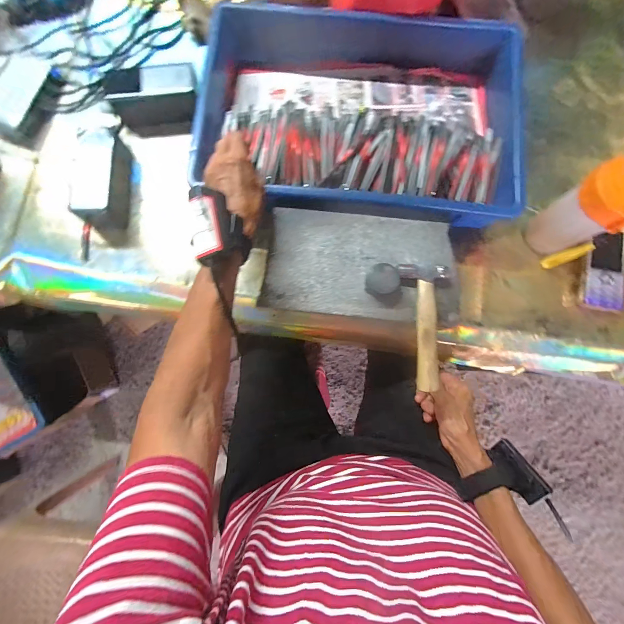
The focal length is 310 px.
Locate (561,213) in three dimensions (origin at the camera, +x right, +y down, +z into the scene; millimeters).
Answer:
(342, -135, 423)

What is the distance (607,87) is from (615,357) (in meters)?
0.420

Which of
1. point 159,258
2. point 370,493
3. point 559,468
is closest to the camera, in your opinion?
point 370,493

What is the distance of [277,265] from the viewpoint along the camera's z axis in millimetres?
387

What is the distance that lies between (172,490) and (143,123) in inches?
20.98

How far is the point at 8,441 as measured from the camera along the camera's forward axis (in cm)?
75.5

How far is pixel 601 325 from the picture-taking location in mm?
431

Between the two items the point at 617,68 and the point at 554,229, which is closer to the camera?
the point at 554,229

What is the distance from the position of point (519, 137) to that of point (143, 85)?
511 mm

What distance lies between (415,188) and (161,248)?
0.377 meters

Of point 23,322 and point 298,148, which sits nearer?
point 298,148

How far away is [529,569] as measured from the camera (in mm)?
303

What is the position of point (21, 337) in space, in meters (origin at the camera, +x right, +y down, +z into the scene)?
(-0.713, 0.063, 0.758)

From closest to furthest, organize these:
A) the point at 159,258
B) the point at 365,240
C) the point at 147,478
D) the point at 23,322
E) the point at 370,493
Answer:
the point at 147,478 < the point at 370,493 < the point at 365,240 < the point at 159,258 < the point at 23,322

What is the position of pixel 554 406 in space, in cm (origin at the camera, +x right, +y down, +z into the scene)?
(73.3, 28.6, 93.6)

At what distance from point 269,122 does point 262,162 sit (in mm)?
55

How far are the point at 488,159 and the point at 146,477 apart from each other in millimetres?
517

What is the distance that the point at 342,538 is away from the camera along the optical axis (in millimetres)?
257

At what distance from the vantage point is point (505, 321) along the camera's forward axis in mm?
436

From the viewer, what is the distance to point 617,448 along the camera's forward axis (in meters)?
0.908

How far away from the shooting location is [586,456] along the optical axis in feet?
2.972

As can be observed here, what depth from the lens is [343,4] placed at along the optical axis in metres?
0.440
